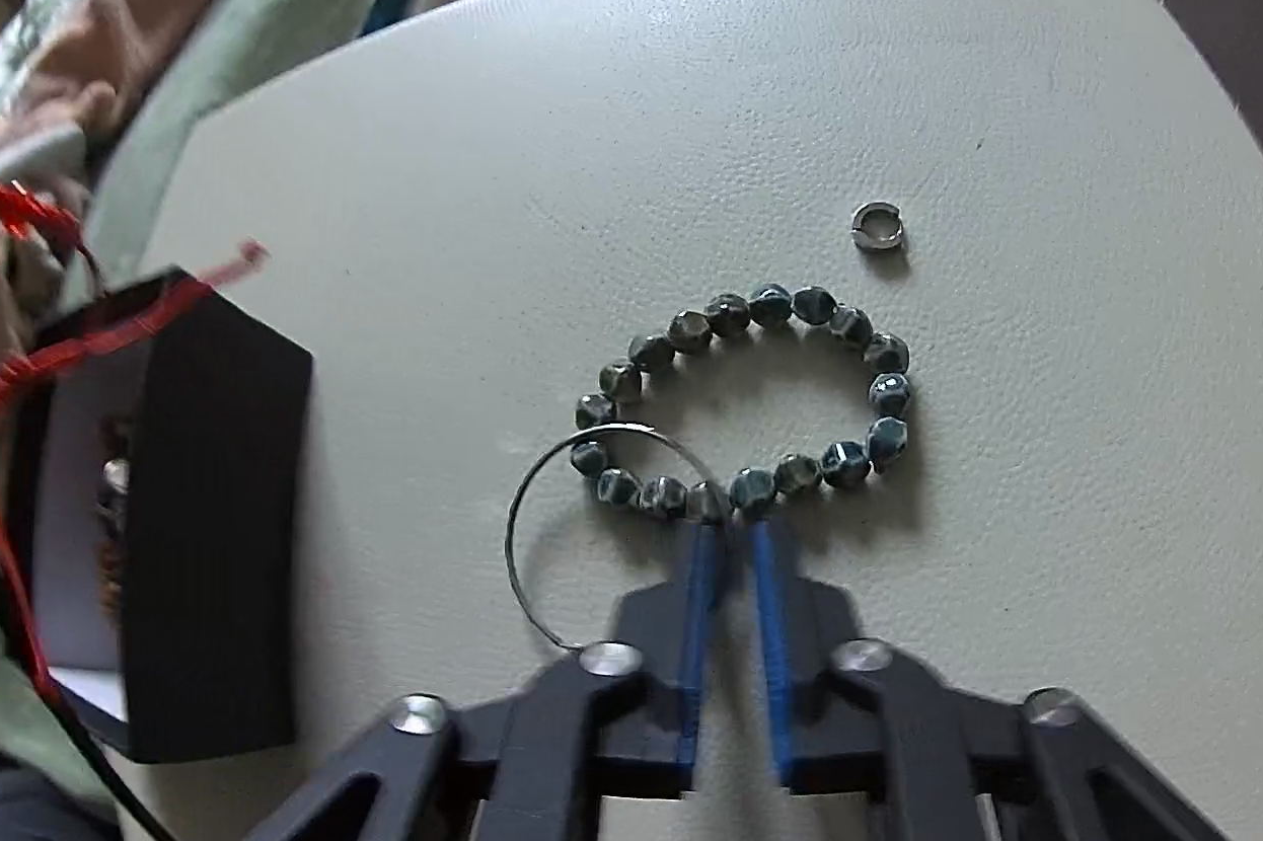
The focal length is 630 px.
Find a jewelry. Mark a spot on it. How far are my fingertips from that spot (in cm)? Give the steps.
Where the fingertips would meet: at (730, 551), depth ≈ 12.9 cm
Jewelry: at (842, 466), depth ≈ 12.3 cm
Forward = object depth − fingertip depth = 12.3 − 12.9 = -0.6 cm
Right of the fingertips ≈ 2.3 cm
Down from the fingertips ≈ -1.9 cm
Distance = √(forward² + right² + down²) = √((-0.6)² + 2.3² + (-1.9)²) = 3.0 cm
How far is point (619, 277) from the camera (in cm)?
15.0
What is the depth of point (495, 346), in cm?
14.9
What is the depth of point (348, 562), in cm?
13.5
